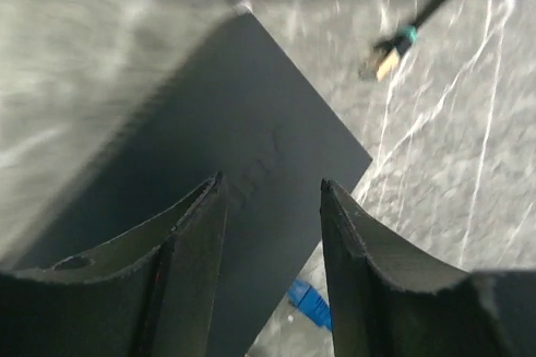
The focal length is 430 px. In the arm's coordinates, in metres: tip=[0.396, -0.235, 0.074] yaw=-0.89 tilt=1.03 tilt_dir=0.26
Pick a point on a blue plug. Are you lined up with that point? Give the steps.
Blue plug: at (305, 297)
Where the gripper would land, going straight down: (231, 179)
Offset right in the picture: about 0.045 m
Offset up in the picture: about -0.060 m
Picture right, in the arm's axes = (cos(yaw), sin(yaw)) = (cos(-0.89), sin(-0.89)) = (0.629, -0.777)
Picture up, in the arm's axes = (-sin(yaw), cos(yaw)) = (0.777, 0.629)
Move = offset right * picture right + offset up * picture up = 0.045 * (0.629, -0.777) + (-0.060) * (0.777, 0.629) = (-0.018, -0.073) m
Goal = tip + move = (0.396, -0.235) + (-0.018, -0.073) = (0.378, -0.308) m
Distance to move = sqrt((-0.018)^2 + (-0.073)^2) = 0.075 m
Lined up (within 0.02 m)? 0.075 >= 0.02, so no
